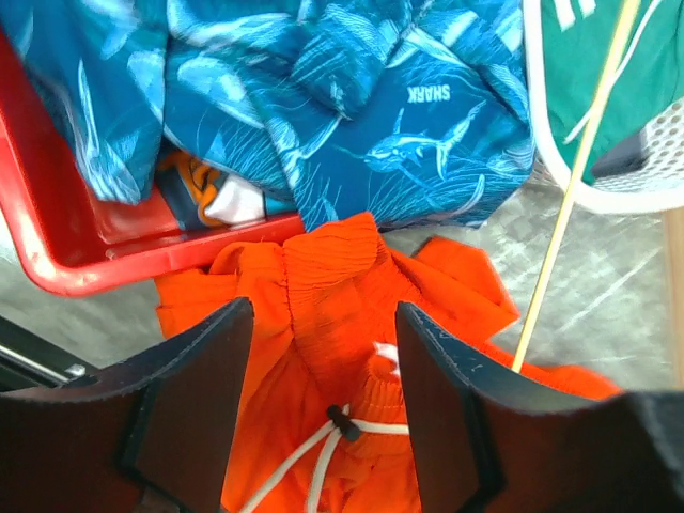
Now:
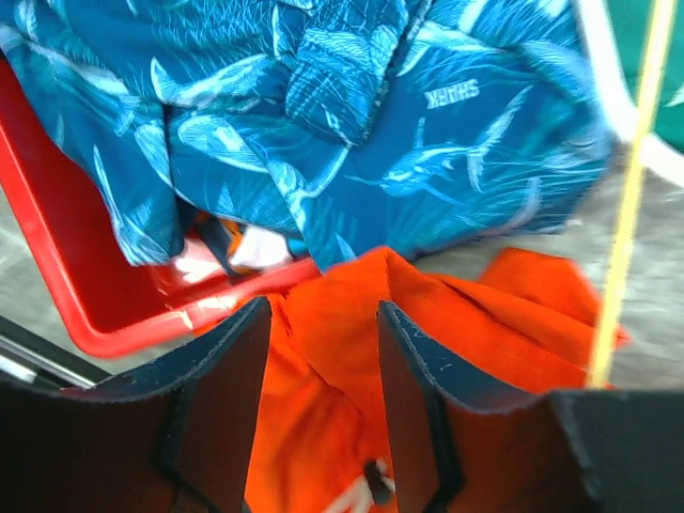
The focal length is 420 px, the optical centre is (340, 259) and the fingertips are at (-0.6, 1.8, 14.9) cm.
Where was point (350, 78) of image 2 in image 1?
[361, 57]
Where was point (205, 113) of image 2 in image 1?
[212, 57]
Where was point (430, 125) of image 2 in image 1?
[407, 116]
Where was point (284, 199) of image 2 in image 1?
[280, 156]
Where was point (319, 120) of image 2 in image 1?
[323, 88]
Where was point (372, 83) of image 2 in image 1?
[378, 67]
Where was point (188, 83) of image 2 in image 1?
[209, 22]
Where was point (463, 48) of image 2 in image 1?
[441, 57]
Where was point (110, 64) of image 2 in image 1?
out of view
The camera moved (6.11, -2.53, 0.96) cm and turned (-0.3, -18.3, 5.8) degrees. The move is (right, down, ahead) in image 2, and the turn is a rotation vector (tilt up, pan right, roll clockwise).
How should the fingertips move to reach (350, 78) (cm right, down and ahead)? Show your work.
In image 1: (361, 57)
Lens distortion: small
Corrected for the turn = (361, 57) rotated by (0.3, 18.3, -5.8) degrees = (480, 33)
Shift in x = 480 - 350 = 130 px
Pixels from centre = 480 - 340 = 140 px
Depth = (focal length * move right - pixels from centre * move ahead) / shift = (420 * 6.11 - 140 * 0.96) / 130 = (2566.2 - 134.4) / 130 = 2431.8 / 130 = 18.7 cm
Right of the camera = (x - centre x) * depth / focal length = (350 - 340) * 18.7 / 420 = 0.4 cm
Down from the camera = (y - centre y) * depth / focal length = (78 - 259) * 18.7 / 420 = -8.1 cm
From the fingertips = (right, down, depth) - fingertips = (0.4, -8.1, 18.7) - (-0.6, 1.8, 14.9) = (1.0, -9.9, 3.8) cm
Between the fingers? no
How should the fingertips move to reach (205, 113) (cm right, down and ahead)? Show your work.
In image 1: (212, 57)
Lens distortion: small
Corrected for the turn = (212, 57) rotated by (0.3, 18.3, -5.8) degrees = (331, 71)
Shift in x = 331 - 205 = 126 px
Pixels from centre = 331 - 340 = -9 px
Depth = (focal length * move right - pixels from centre * move ahead) / shift = (420 * 6.11 - (-9) * 0.96) / 126 = (2566.2 - (-8.64)) / 126 = 2574.84 / 126 = 20.4 cm
Right of the camera = (x - centre x) * depth / focal length = (205 - 340) * 20.4 / 420 = -6.6 cm
Down from the camera = (y - centre y) * depth / focal length = (113 - 259) * 20.4 / 420 = -7.1 cm
From the fingertips = (right, down, depth) - fingertips = (-6.6, -7.1, 20.4) - (-0.6, 1.8, 14.9) = (-6.0, -8.9, 5.5) cm
Between the fingers? no
